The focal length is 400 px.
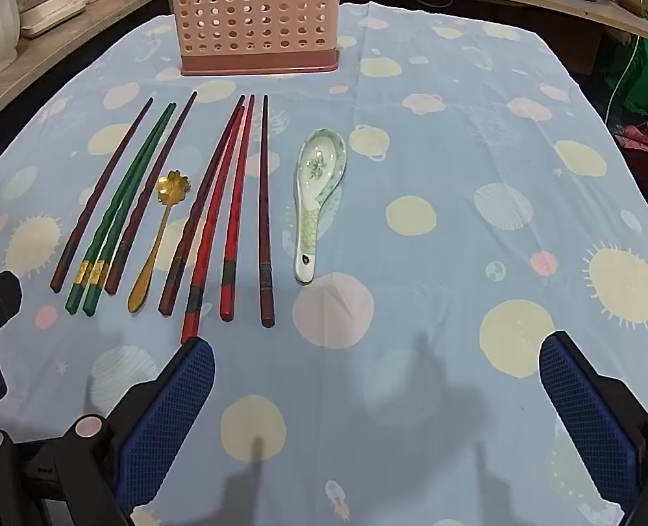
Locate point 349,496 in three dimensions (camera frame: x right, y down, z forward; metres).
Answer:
(0.008, 0.110, 0.166)

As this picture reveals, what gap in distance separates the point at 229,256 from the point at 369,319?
9.7 cm

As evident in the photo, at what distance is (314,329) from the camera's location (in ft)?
0.72

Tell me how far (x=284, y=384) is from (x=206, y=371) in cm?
9.7

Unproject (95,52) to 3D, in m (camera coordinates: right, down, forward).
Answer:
(-0.405, -0.340, 0.537)

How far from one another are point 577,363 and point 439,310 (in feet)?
0.45

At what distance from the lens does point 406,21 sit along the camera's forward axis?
500 mm

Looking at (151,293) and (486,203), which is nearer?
(151,293)

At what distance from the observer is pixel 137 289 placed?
0.786 ft

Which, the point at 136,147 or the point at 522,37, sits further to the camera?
the point at 522,37

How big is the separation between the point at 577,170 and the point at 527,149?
0.159 feet

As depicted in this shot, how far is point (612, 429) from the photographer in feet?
0.20

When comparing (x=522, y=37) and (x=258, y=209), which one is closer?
(x=258, y=209)

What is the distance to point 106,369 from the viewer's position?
0.685ft

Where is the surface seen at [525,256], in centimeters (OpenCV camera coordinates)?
(13.0, -0.3, 23.8)

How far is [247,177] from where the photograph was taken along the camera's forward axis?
299 mm

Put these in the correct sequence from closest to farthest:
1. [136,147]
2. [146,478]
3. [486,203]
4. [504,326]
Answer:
[146,478] < [504,326] < [486,203] < [136,147]

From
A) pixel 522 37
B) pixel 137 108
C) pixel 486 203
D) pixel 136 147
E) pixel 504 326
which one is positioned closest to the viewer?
pixel 504 326

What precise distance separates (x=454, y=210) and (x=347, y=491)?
0.632ft

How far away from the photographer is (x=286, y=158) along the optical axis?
12.17 inches

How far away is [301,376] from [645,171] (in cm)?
94.7

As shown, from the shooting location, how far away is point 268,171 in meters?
0.30

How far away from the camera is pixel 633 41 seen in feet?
2.09
